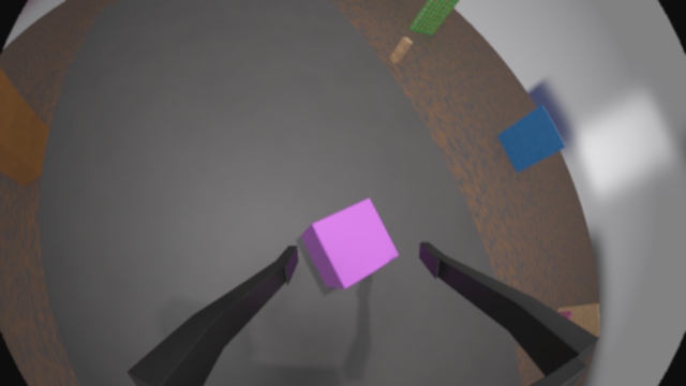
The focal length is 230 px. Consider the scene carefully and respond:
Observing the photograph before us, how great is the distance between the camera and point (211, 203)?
0.643 ft

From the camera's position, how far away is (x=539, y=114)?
127.1 cm

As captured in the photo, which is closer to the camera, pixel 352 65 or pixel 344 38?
pixel 352 65

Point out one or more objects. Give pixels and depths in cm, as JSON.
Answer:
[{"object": "cube", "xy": [348, 245], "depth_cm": 17.2}]

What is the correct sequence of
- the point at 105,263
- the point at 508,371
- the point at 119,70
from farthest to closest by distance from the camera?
the point at 508,371 → the point at 119,70 → the point at 105,263

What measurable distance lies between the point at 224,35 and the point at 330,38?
0.18 metres

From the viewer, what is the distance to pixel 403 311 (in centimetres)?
22.2

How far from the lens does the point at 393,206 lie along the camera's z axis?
26.2 centimetres

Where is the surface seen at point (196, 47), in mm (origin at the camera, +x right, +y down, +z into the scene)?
(-220, -218, 247)

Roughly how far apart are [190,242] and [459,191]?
0.34 m

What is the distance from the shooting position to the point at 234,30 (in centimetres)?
28.0

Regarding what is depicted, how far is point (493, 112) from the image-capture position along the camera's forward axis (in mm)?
1858

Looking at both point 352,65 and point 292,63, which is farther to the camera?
point 352,65

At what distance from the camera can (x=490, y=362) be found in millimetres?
232

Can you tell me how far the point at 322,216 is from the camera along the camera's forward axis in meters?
0.23

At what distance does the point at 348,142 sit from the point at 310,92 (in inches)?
3.41

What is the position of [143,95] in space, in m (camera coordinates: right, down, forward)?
(-0.258, -0.125, 0.198)

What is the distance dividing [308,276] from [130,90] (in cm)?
33.4
